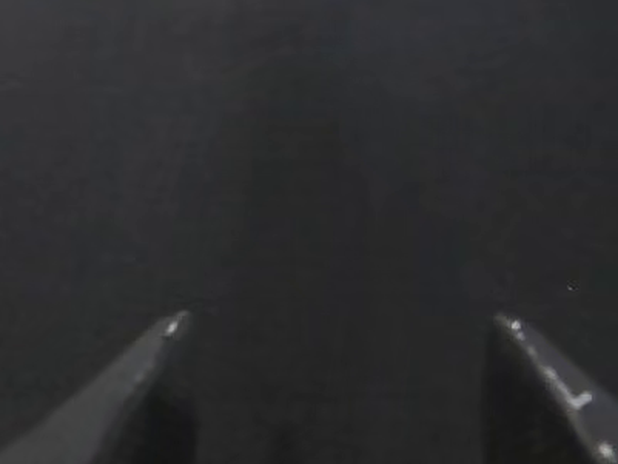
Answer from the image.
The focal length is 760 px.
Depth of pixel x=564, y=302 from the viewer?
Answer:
34.0 centimetres
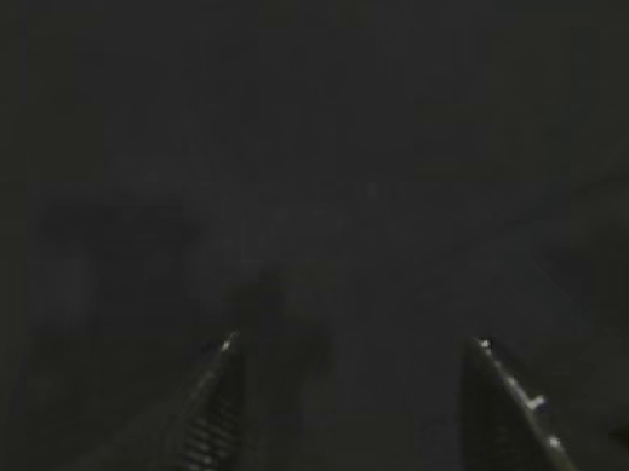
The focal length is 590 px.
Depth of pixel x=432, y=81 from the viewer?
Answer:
33.9 centimetres
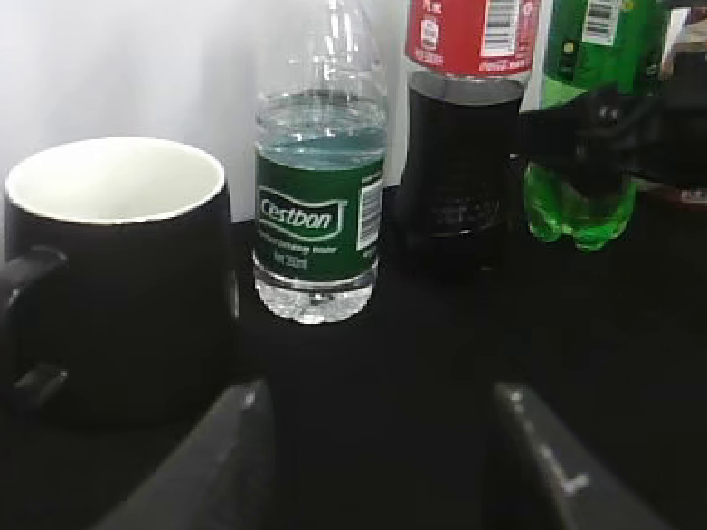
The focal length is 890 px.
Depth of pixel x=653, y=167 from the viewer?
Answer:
39.8 centimetres
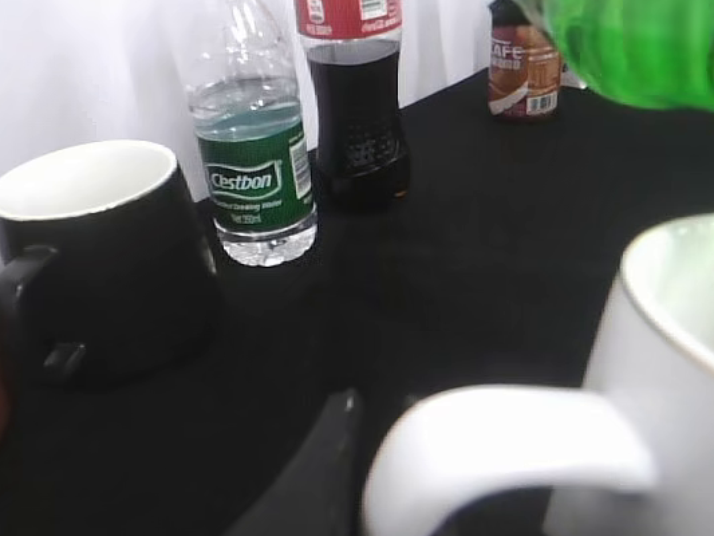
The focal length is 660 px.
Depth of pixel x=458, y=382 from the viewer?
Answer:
27.2 centimetres
